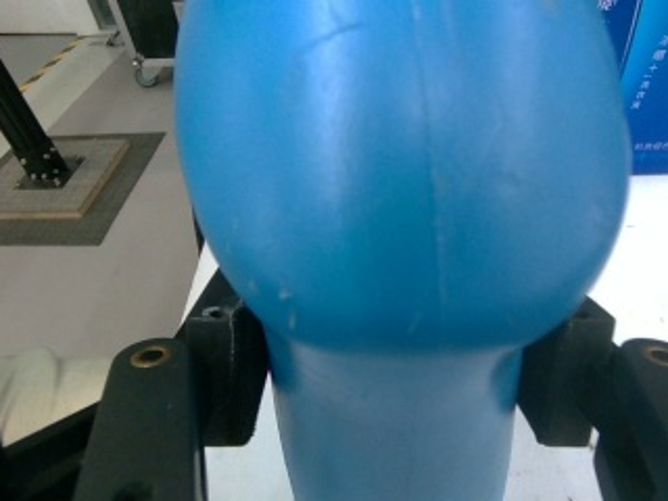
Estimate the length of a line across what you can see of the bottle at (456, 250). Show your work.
True span ~ 4.9 cm
Edges: (213, 250), (610, 250)
Apparent span = 610 - 213 = 397 px
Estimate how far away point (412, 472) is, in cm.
7.8
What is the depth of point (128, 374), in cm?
6.4
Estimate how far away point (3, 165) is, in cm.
162.9
